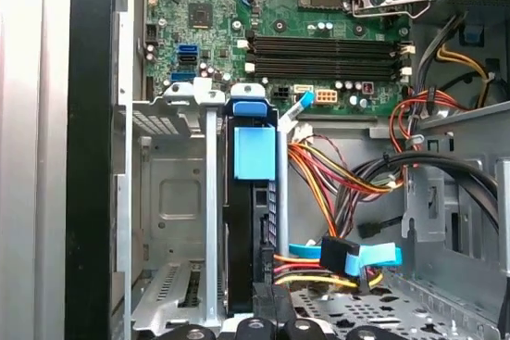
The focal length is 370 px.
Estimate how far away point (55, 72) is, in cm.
33.2
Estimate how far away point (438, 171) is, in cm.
29.4
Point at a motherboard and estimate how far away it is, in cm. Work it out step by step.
Pixel: (245, 6)
Edge pixels: (146, 24), (408, 24)
Size in the image = 408 - 146 = 262 px
True size ≈ 24.0 cm
Distance = focal length × true size / size in the image = 370 × 24.0 / 262 = 33.9 cm
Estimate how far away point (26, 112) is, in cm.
32.8
